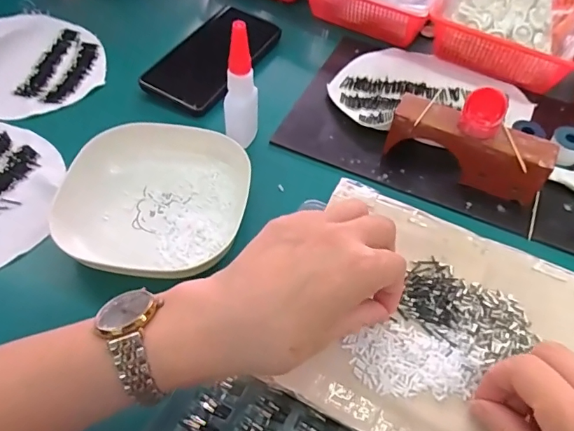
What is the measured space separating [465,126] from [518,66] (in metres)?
0.164

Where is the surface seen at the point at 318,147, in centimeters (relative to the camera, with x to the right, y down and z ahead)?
(2.9, -6.3, 43.4)

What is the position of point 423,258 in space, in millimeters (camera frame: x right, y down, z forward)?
(99, 31, 339)

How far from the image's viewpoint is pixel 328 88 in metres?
0.473

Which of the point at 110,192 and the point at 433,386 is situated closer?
the point at 433,386

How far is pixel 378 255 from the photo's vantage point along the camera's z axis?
0.817 feet

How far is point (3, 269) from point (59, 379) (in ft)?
0.480

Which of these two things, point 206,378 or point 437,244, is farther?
point 437,244

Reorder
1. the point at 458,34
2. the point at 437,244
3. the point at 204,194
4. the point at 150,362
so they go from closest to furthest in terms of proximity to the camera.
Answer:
1. the point at 150,362
2. the point at 437,244
3. the point at 204,194
4. the point at 458,34

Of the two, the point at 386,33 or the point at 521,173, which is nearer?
the point at 521,173

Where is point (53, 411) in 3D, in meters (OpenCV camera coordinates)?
(-0.126, 0.105, 0.250)

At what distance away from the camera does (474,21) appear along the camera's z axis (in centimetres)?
47.5

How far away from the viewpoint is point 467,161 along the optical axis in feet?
1.279

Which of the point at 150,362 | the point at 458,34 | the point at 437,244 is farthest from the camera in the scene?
the point at 458,34

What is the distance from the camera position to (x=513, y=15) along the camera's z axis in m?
0.473

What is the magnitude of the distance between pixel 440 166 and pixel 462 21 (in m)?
0.169

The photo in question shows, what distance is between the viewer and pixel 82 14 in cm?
59.3

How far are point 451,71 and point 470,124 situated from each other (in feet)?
0.528

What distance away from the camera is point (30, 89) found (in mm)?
457

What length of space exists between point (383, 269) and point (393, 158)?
20.0 cm

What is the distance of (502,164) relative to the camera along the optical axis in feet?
1.234

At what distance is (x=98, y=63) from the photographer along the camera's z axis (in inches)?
19.23

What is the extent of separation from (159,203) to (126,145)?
0.199 ft
